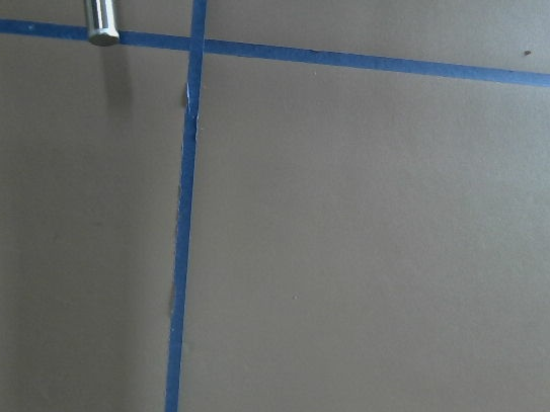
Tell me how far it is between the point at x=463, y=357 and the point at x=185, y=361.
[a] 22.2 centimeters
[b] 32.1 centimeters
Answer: a
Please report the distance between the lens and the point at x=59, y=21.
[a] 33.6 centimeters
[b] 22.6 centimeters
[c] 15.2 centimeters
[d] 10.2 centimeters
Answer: a
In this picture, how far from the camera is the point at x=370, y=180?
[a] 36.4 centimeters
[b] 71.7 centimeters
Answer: a
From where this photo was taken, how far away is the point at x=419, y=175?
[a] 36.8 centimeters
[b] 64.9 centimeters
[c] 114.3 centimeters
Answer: a
